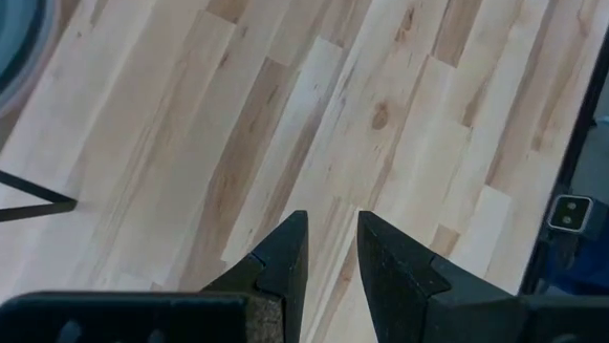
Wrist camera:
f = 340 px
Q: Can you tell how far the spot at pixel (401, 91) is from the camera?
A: 41.3 centimeters or so.
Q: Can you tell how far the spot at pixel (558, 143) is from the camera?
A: 44.5 centimeters or so.
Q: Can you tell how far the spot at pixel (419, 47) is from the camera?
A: 41.8 centimeters or so.
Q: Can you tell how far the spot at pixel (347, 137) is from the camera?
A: 40.0 centimeters or so.
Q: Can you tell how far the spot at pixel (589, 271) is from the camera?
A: 39.4 centimeters or so.
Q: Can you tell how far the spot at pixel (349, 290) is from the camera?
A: 39.5 centimeters or so.
